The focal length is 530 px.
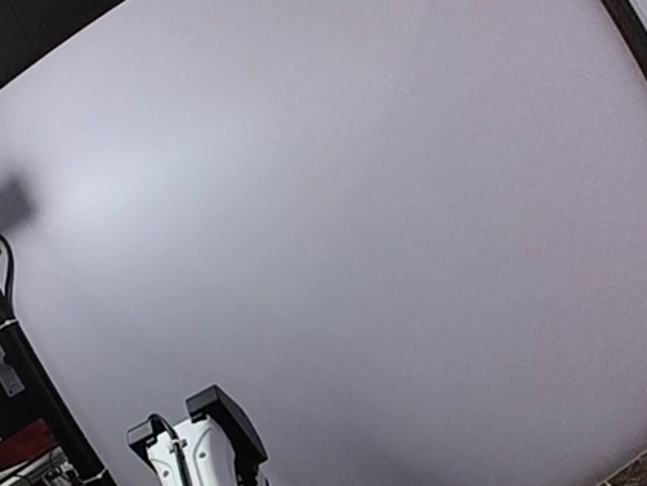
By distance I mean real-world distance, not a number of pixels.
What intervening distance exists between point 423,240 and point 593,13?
0.45 meters

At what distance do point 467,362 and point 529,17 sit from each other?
49.3 cm

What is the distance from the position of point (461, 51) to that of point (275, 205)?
1.084 feet

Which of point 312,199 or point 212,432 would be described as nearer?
point 212,432

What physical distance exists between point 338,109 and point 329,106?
1.2cm

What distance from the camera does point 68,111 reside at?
65.1 centimetres

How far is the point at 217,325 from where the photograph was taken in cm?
66.5

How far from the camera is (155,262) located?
660mm

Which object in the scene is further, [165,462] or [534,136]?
[534,136]

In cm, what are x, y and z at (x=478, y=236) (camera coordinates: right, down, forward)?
(20.6, -1.1, 67.9)

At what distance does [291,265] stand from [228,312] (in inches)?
4.02

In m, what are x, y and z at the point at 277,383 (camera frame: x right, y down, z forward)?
(-0.059, 0.184, 0.670)

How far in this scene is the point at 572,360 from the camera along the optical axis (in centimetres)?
68.8

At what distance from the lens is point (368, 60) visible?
2.195 ft

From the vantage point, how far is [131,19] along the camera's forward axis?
0.65 m

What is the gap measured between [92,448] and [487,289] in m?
0.59

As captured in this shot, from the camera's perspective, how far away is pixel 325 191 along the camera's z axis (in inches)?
26.34

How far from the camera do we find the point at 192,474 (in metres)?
0.36

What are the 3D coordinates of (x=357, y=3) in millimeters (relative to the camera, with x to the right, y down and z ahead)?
(52, -324, 667)

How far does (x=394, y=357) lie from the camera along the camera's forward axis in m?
0.68
